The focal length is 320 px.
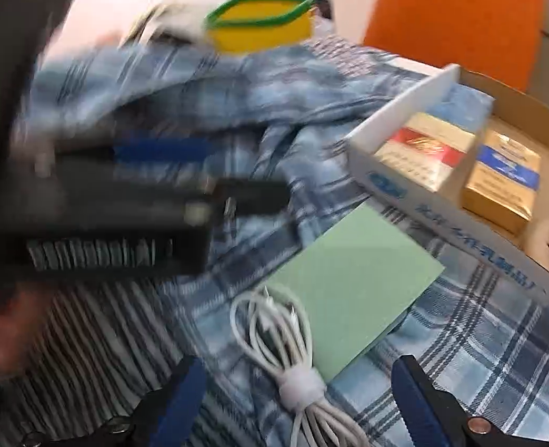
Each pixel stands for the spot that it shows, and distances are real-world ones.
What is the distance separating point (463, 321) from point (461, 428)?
0.400 ft

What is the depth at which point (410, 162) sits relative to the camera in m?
0.219

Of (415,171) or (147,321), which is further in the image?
(415,171)

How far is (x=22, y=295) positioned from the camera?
10.8cm

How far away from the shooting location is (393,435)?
0.133m

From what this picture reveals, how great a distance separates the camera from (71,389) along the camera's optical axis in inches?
6.97

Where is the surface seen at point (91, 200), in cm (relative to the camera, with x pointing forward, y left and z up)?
(8.3, 5.3, 0.8)

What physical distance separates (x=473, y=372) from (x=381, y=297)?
7.2 cm

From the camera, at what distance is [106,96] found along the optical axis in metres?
0.205

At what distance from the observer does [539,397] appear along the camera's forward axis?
0.393ft

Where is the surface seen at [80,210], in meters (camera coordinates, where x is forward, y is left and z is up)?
(0.080, 0.054, 0.006)

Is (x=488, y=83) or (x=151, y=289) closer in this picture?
(x=151, y=289)

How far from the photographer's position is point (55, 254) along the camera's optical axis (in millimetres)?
80

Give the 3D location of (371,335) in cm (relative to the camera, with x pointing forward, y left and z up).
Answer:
(15.4, -5.0, -5.7)

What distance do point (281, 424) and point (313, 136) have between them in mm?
239

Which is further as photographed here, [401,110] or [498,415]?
[401,110]

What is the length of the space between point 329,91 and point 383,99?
5.8 centimetres

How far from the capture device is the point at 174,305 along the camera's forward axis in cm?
19.7

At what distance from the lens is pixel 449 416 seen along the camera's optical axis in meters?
0.066

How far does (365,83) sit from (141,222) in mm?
337

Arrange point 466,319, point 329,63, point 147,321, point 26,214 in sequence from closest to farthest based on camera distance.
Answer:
point 26,214 → point 466,319 → point 147,321 → point 329,63

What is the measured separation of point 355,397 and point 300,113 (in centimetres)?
24.2

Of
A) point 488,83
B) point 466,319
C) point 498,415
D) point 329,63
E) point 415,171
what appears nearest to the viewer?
point 498,415
